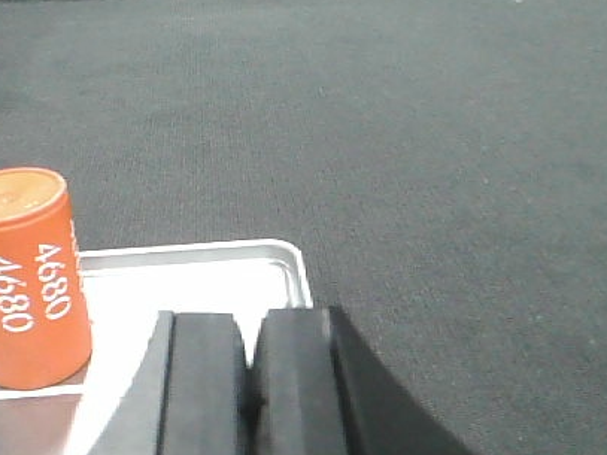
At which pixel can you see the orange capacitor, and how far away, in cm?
(20, 279), 27.7 cm

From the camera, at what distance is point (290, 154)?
49.7 cm

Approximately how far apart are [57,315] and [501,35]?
1.805 ft

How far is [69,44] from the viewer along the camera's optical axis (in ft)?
2.381

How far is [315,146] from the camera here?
1.658ft

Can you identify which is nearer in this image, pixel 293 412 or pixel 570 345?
pixel 293 412

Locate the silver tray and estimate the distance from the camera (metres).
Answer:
(197,270), 0.376 metres

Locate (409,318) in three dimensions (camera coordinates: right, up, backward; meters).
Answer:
(0.047, -0.041, -0.346)

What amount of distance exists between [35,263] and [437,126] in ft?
1.096

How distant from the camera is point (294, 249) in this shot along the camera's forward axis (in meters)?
0.377

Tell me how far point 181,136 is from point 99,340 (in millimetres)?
227

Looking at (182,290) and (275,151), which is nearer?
(182,290)

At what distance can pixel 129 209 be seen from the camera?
1.429 feet

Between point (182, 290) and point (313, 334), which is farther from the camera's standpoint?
point (182, 290)

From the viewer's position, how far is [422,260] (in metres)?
0.385

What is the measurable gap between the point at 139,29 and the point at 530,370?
1.925ft

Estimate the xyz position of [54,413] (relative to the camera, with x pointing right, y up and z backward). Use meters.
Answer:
(-0.098, -0.073, -0.292)

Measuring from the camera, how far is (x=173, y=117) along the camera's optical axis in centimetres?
55.8

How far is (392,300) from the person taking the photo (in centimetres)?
35.7
